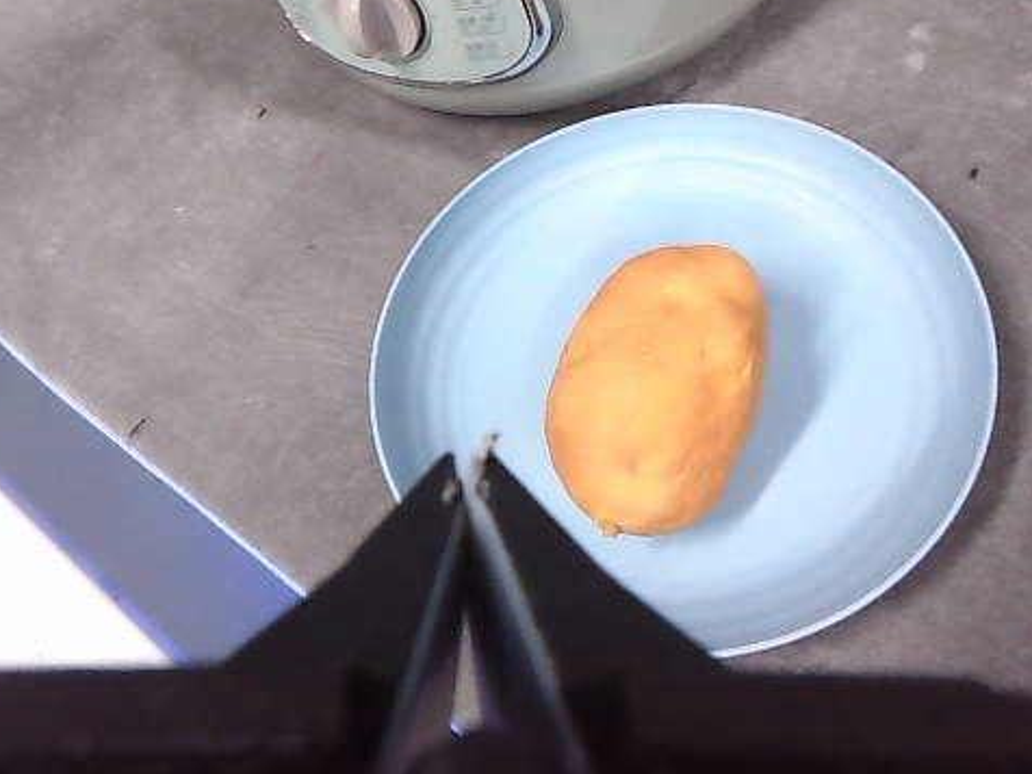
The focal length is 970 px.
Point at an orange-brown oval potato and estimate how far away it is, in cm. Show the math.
Pixel: (660, 369)
Endpoints: (643, 535), (667, 248)
Size in the image = sqrt((667 - 643)^2 + (535 - 248)^2) = 288 px
Actual size ≈ 8.8 cm
Depth = focal length * actual size / size in the image = 970 * 8.8 / 288 = 29.6 cm
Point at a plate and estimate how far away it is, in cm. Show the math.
Pixel: (863, 454)
Endpoints: (433, 222), (968, 490)
Size in the image = sqrt((968 - 433)^2 + (490 - 222)^2) = 598 px
Actual size ≈ 19.8 cm
Depth = focal length * actual size / size in the image = 970 * 19.8 / 598 = 32.1 cm
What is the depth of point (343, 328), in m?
0.389
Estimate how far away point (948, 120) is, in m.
0.362
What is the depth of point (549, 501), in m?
0.325
